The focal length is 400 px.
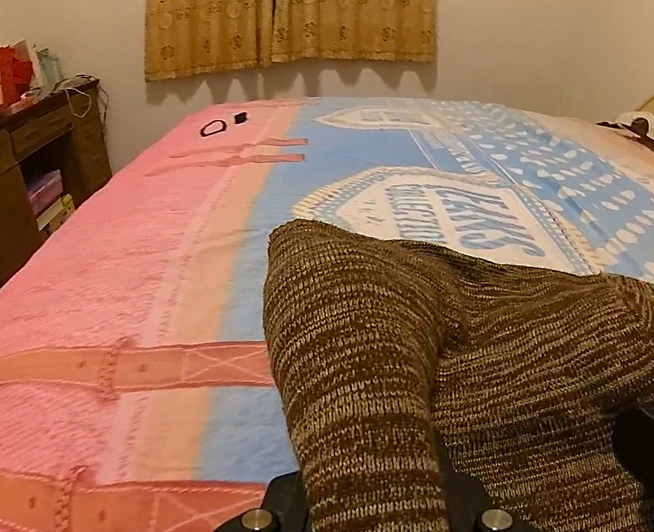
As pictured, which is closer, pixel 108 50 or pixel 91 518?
pixel 91 518

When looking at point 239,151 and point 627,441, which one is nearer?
point 627,441

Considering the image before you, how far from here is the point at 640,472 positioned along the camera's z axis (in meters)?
0.083

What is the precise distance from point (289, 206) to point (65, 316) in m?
0.282

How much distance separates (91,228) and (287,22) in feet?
5.639

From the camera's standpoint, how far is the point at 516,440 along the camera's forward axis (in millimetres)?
109

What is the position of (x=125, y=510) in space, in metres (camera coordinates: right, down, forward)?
(-0.116, 0.126, 0.168)

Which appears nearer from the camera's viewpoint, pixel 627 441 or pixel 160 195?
pixel 627 441

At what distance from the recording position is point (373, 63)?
1936mm

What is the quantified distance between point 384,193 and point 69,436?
439 millimetres

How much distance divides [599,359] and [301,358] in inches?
4.09

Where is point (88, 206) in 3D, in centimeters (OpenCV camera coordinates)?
(-38.3, -11.2, 55.5)

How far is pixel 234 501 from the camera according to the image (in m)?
0.179

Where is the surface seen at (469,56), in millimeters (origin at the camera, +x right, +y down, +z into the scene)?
(720, -1182, 1868)

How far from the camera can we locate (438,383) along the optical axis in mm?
130

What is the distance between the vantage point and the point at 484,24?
68.97 inches

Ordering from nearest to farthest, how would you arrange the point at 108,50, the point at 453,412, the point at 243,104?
the point at 453,412, the point at 243,104, the point at 108,50

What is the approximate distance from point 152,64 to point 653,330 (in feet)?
7.550

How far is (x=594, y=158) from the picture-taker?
74.8 centimetres

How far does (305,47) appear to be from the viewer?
180.9cm

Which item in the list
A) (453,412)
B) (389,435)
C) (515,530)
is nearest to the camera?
(515,530)

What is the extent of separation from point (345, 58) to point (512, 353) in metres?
2.071

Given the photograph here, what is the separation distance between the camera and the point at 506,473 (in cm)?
10.3
